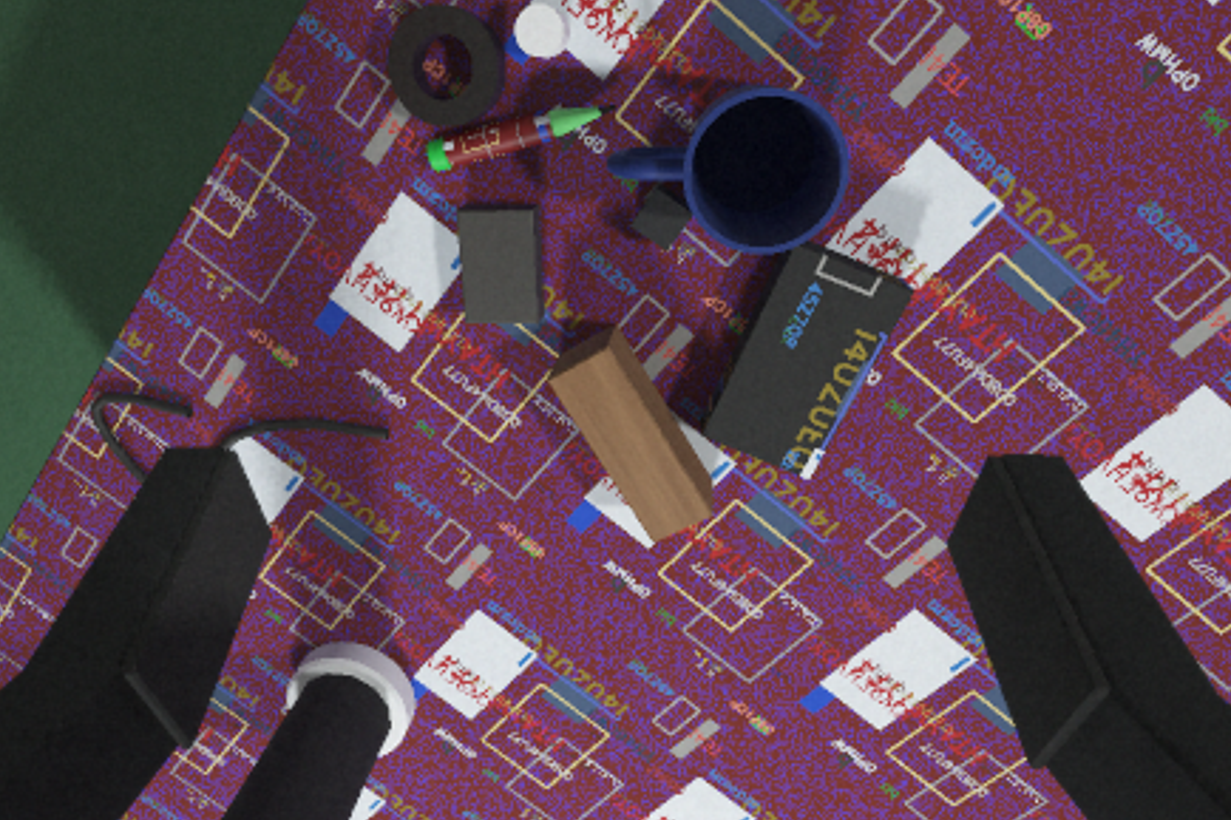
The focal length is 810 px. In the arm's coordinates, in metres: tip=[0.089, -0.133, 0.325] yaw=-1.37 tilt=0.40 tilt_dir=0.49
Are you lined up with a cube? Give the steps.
Cube: at (662, 217)
Spot straight below the gripper: (687, 164)
Error right in the image ≈ -0.012 m
Error up in the image ≈ -0.023 m
Image right, in the arm's axes = (cos(yaw), sin(yaw)) = (cos(-1.37), sin(-1.37)) = (0.199, -0.980)
Image up, in the arm's axes = (-sin(yaw), cos(yaw)) = (0.980, 0.199)
Move = error right · image right + error up · image up = -0.012 · (0.199, -0.980) + (-0.023) · (0.980, 0.199) = (-0.025, 0.007) m
Goal = tip + move = (0.089, -0.133) + (-0.025, 0.007) = (0.064, -0.126) m
Length of the move = √((-0.025)² + 0.007²) = 0.026 m
Lined up (within 0.02 m)? 0.026 ≥ 0.02, so no
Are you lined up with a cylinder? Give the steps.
Cylinder: at (543, 29)
Spot straight below the gripper: (687, 164)
Error right in the image ≈ -0.072 m
Error up in the image ≈ 0.066 m
Image right, in the arm's axes = (cos(yaw), sin(yaw)) = (cos(-1.37), sin(-1.37)) = (0.199, -0.980)
Image up, in the arm's axes = (-sin(yaw), cos(yaw)) = (0.980, 0.199)
Move = error right · image right + error up · image up = -0.072 · (0.199, -0.980) + 0.066 · (0.980, 0.199) = (0.050, 0.084) m
Goal = tip + move = (0.089, -0.133) + (0.050, 0.084) = (0.139, -0.049) m
Length of the move = √(0.050² + 0.084²) = 0.098 m
Lined up (within 0.02 m)? 0.098 ≥ 0.02, so no
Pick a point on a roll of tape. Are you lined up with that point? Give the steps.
Roll of tape: at (412, 66)
Spot straight below the gripper: (687, 164)
Error right in the image ≈ -0.141 m
Error up in the image ≈ 0.050 m
Image right, in the arm's axes = (cos(yaw), sin(yaw)) = (cos(-1.37), sin(-1.37)) = (0.199, -0.980)
Image up, in the arm's axes = (-sin(yaw), cos(yaw)) = (0.980, 0.199)
Move = error right · image right + error up · image up = -0.141 · (0.199, -0.980) + 0.050 · (0.980, 0.199) = (0.021, 0.148) m
Goal = tip + move = (0.089, -0.133) + (0.021, 0.148) = (0.110, 0.015) m
Length of the move = √(0.021² + 0.148²) = 0.149 m
Lined up (within 0.02 m)? 0.149 ≥ 0.02, so no
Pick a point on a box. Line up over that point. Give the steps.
Box: at (804, 356)
Spot straight below the gripper: (687, 164)
Error right in the image ≈ 0.064 m
Error up in the image ≈ -0.095 m
Image right, in the arm's axes = (cos(yaw), sin(yaw)) = (cos(-1.37), sin(-1.37)) = (0.199, -0.980)
Image up, in the arm's axes = (-sin(yaw), cos(yaw)) = (0.980, 0.199)
Move = error right · image right + error up · image up = 0.064 · (0.199, -0.980) + (-0.095) · (0.980, 0.199) = (-0.080, -0.082) m
Goal = tip + move = (0.089, -0.133) + (-0.080, -0.082) = (0.009, -0.215) m
Length of the move = √((-0.080)² + (-0.082)²) = 0.115 m
Lined up before moving (within 0.02 m)? 0.115 ≥ 0.02, so no
